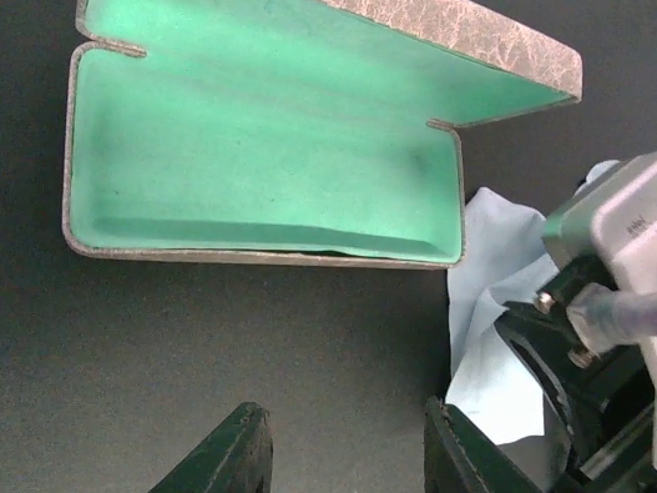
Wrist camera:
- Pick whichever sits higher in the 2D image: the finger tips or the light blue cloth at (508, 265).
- the light blue cloth at (508, 265)
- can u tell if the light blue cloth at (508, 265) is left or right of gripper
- right
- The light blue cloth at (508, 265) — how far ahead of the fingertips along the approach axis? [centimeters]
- 16.6 centimeters
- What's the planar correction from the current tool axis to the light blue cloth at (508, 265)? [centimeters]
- 8.4 centimeters right / 4.5 centimeters down
